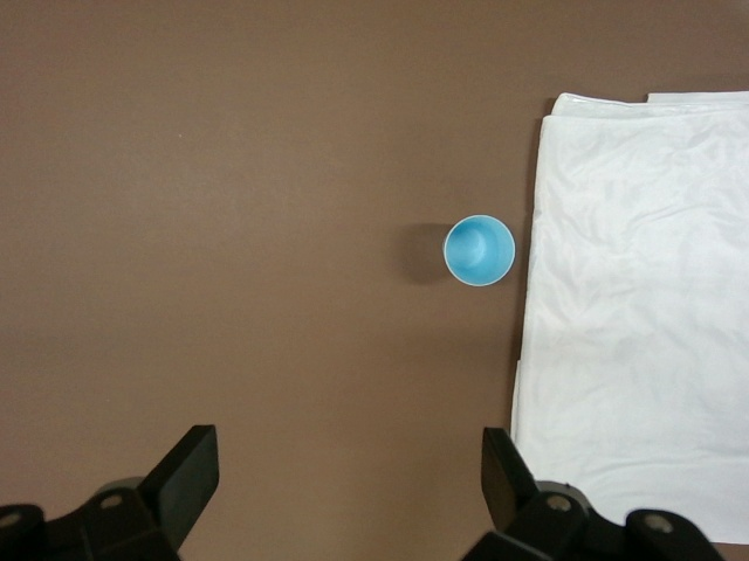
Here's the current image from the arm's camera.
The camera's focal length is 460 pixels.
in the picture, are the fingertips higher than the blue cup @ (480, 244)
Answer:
No.
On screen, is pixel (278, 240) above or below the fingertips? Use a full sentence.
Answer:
Pixel (278, 240) appears above the fingertips in the frame.
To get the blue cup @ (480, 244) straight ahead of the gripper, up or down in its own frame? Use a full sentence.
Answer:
To aim directly at the blue cup @ (480, 244), the end effector must shift, in its own frame, up.
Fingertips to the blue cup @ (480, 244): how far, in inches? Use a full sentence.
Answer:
From the fingertips, the distance to the blue cup @ (480, 244) comes to 16.9 in.
